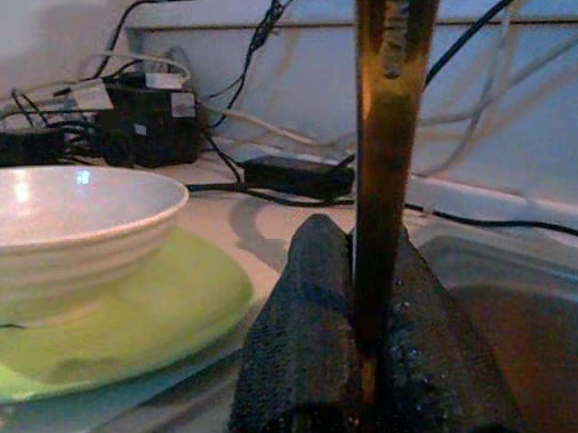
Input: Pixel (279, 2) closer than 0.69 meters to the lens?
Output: yes
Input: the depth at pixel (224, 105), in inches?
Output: 26.1
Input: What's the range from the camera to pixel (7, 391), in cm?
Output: 21.1
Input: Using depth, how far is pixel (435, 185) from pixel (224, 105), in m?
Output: 0.338
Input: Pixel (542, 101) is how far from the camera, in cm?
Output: 38.5
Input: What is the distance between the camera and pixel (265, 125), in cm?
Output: 61.1
